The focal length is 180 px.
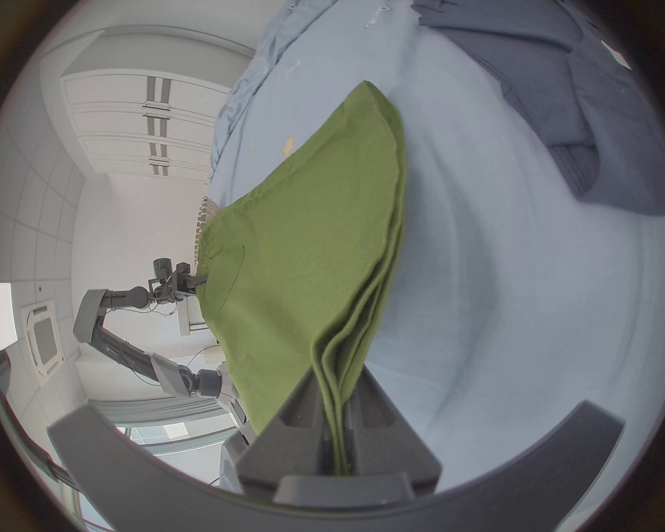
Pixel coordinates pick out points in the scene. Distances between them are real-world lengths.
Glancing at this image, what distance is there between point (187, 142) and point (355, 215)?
2064 mm

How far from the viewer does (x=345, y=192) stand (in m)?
0.131

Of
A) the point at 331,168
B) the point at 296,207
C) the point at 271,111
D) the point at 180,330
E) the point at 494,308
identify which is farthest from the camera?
the point at 180,330

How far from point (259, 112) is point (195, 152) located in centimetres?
172.7

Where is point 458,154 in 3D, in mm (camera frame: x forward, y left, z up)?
(83, -76, 68)

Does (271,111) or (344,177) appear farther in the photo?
(271,111)

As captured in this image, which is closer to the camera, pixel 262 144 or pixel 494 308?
pixel 494 308

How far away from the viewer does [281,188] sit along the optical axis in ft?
0.624

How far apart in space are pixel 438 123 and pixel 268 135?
1.089 ft

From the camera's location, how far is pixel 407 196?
10.9 cm

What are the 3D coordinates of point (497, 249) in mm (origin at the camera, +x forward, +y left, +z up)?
(73, -86, 9)

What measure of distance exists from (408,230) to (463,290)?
0.165ft

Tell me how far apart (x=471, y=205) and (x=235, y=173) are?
59.9 centimetres

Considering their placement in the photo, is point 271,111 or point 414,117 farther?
point 271,111

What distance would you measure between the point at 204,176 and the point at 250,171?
89.58 inches

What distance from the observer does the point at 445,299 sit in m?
0.093

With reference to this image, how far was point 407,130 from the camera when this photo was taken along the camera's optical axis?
0.104 metres

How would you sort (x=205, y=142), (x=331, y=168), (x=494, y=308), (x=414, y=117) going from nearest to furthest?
1. (x=494, y=308)
2. (x=414, y=117)
3. (x=331, y=168)
4. (x=205, y=142)

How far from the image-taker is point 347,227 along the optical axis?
13.0 cm

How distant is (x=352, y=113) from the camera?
0.118 meters

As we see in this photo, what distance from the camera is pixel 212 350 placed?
8.844ft

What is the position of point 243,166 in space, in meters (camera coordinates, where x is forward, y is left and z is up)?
(0.406, 0.233, 0.263)

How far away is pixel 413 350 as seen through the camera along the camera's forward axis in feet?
0.347
